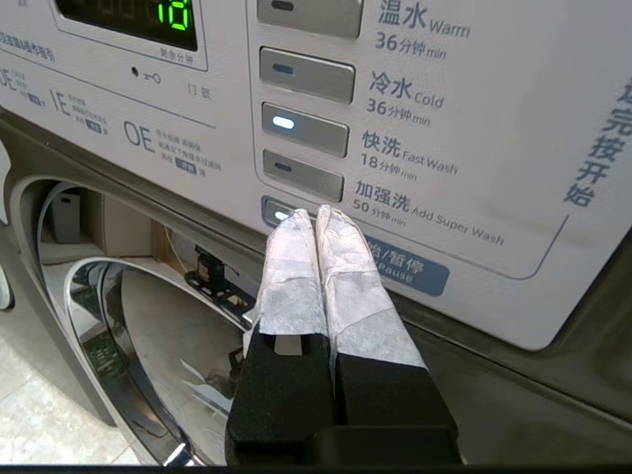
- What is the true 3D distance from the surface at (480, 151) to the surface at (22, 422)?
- Approx. 1.237m.
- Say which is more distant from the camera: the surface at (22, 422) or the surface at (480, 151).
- The surface at (22, 422).
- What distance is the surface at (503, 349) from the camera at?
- Approx. 0.133m.
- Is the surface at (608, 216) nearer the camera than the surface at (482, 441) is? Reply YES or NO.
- YES.
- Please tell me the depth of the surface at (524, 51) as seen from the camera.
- Approx. 0.087m.
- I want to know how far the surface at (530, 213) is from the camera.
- Approx. 0.104m.
